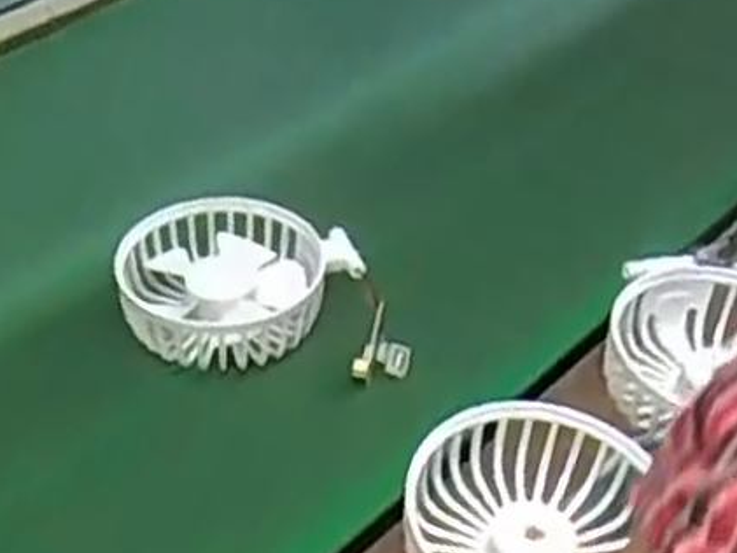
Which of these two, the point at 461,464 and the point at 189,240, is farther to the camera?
the point at 189,240

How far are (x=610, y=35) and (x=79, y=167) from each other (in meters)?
0.326

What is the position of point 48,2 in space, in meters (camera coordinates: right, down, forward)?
(-0.196, -0.168, 0.756)

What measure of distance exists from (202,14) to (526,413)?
0.401m

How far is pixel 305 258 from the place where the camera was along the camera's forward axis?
0.551 m

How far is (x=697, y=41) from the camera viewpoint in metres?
0.788

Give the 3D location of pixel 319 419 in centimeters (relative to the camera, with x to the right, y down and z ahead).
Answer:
(-2.0, 5.8, 51.2)

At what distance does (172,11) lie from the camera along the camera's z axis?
2.443 feet

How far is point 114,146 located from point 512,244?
0.773 ft

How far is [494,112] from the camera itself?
73.3cm

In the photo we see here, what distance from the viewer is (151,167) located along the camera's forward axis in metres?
0.738

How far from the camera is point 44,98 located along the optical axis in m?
0.702

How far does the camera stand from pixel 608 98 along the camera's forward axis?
763 millimetres

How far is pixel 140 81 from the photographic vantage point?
28.83 inches

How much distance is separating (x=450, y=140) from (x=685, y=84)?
0.158 m

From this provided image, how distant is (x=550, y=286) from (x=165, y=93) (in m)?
0.253

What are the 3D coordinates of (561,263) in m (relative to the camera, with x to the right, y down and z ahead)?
(0.107, -0.007, 0.721)

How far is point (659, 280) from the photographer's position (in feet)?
1.719

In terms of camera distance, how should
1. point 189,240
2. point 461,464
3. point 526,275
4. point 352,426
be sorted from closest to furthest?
point 461,464
point 352,426
point 189,240
point 526,275

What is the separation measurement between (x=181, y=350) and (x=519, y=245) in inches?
10.23

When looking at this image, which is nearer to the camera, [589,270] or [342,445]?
[342,445]

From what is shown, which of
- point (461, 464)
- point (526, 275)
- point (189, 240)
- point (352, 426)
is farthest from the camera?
point (526, 275)
